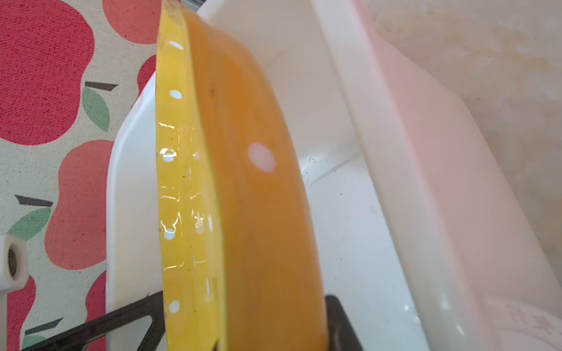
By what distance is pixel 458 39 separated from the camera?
27.0 centimetres

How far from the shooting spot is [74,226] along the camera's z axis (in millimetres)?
524

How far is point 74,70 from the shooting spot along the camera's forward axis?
0.47 m

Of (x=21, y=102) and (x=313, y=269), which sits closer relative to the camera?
(x=313, y=269)

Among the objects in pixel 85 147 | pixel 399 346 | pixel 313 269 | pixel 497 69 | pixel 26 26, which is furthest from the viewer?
pixel 85 147

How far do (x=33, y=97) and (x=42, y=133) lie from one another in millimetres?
47

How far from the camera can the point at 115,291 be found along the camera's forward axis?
240mm

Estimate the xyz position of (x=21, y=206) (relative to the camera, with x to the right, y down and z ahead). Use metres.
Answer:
(-0.354, 0.037, 0.468)

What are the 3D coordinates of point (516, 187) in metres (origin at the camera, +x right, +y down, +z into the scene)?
(0.165, 0.007, 0.240)

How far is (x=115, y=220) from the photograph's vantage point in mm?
251

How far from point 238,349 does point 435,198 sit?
61 millimetres

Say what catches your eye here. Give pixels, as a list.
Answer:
- yellow plate (255, 201)

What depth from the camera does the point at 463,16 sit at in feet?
0.88

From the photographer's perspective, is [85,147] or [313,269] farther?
[85,147]

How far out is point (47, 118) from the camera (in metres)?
0.46

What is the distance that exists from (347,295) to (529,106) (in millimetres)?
198

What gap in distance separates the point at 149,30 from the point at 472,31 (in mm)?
473

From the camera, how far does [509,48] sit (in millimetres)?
247
